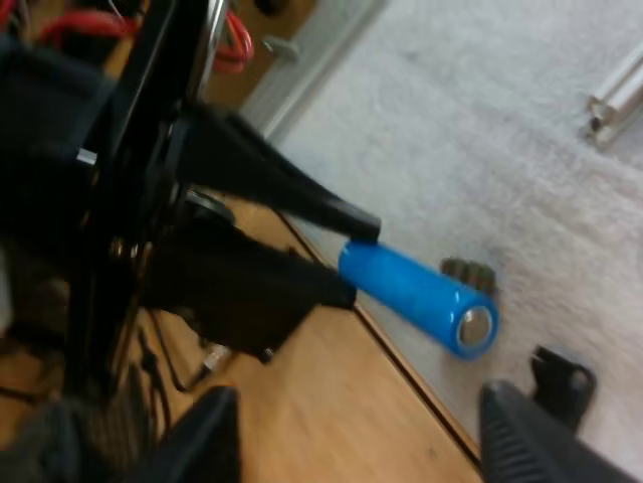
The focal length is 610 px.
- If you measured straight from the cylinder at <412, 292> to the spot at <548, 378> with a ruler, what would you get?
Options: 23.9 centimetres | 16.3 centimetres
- 23.9 centimetres
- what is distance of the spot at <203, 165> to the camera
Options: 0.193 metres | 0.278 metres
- 0.193 metres
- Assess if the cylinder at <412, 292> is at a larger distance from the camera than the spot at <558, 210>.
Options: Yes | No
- No
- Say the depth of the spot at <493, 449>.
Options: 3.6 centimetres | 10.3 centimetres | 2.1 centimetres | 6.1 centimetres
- 10.3 centimetres
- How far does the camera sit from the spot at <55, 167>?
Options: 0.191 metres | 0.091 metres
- 0.191 metres
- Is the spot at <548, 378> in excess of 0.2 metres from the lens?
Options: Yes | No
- Yes
